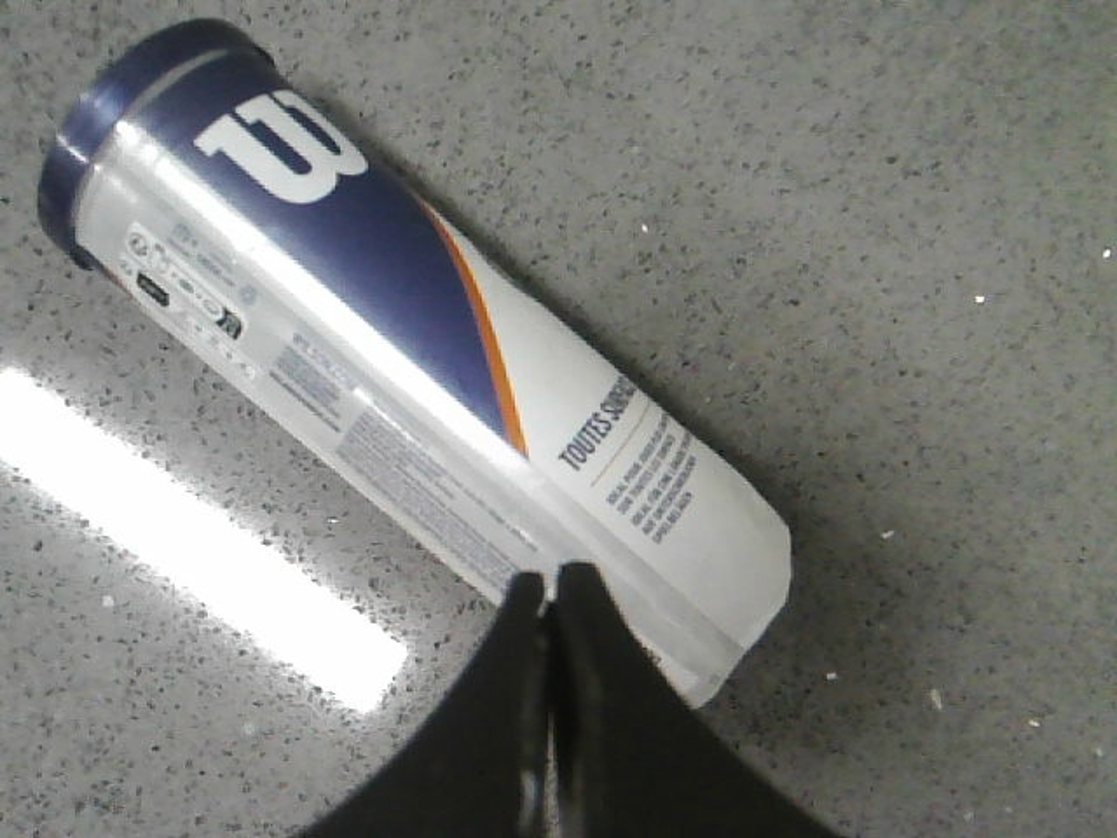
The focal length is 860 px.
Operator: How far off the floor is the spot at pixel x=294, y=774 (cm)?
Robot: 0.0
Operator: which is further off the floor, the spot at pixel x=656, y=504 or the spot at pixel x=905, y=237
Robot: spot at pixel x=656, y=504
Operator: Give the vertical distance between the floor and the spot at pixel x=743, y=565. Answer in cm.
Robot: 6.9
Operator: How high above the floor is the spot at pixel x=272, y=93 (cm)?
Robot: 6.9
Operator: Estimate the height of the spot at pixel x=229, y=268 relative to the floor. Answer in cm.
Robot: 6.6
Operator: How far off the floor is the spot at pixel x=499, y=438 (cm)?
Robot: 7.0
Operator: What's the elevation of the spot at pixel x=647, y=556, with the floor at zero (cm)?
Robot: 7.2
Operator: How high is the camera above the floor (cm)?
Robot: 28.4
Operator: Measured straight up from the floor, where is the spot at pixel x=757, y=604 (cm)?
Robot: 6.7
